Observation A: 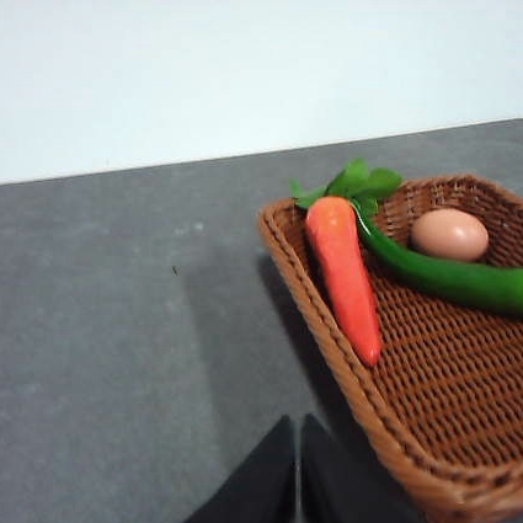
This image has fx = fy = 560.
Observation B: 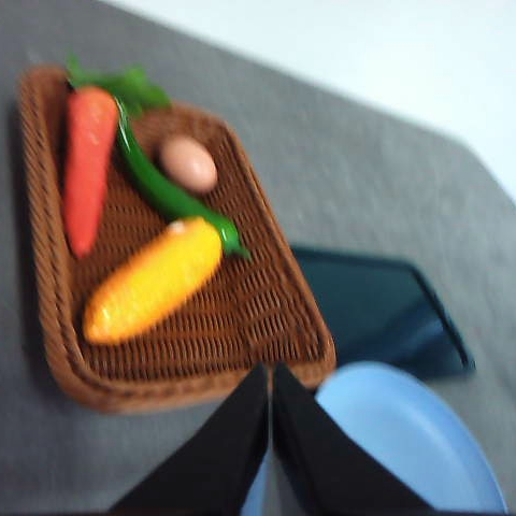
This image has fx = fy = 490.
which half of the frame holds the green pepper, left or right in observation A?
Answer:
Right
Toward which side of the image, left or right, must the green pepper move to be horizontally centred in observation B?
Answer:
Right
